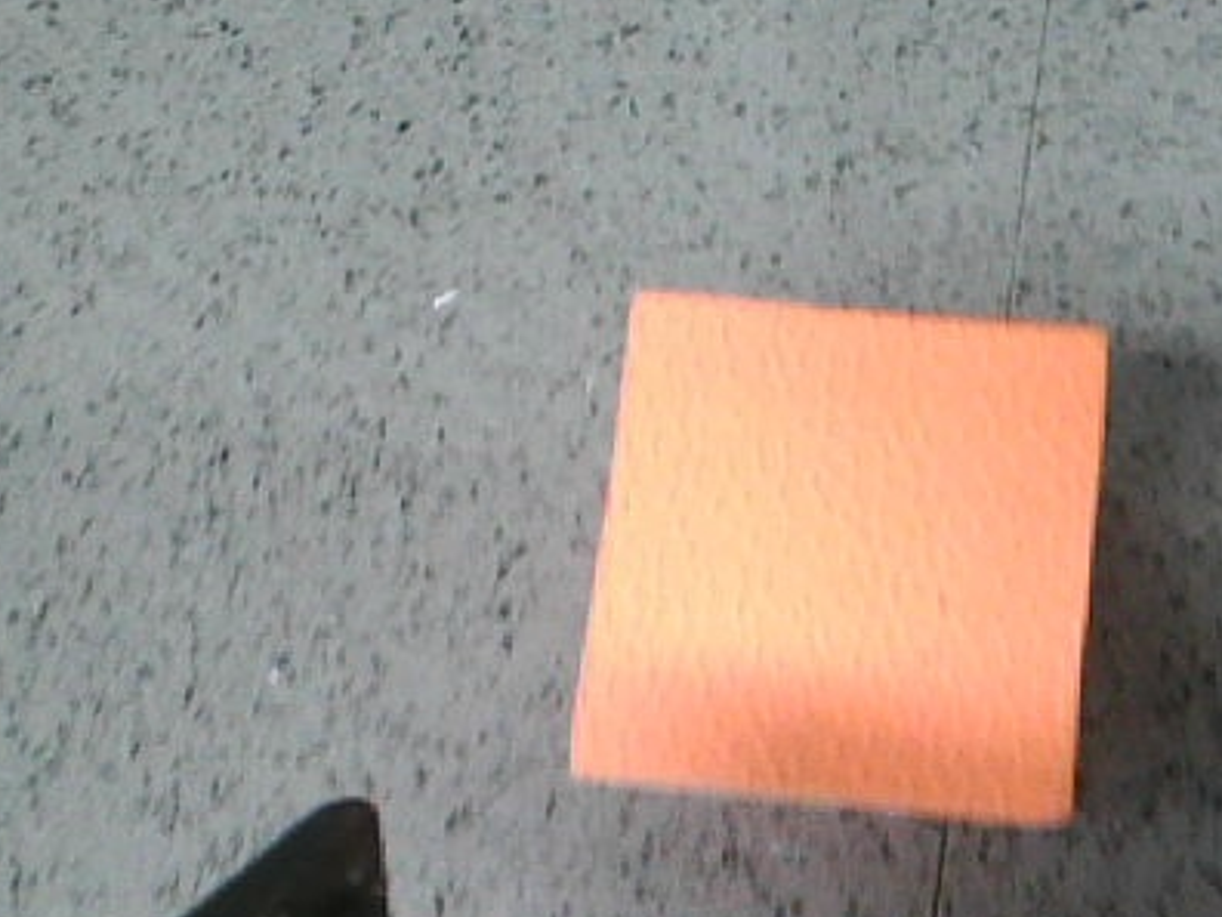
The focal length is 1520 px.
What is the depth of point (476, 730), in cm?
24.3
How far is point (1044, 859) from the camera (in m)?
0.234
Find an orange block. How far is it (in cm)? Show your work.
Position in the image: (856, 492)
Edge pixels: (820, 801), (862, 312)
Size in the image = √((862 − 820)² + (801 − 312)²) = 491 px
Real size ≈ 6.1 cm
Depth = focal length × real size ÷ size in the image = 1520 × 6.1 ÷ 491 = 18.9 cm
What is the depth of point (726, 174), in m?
0.263
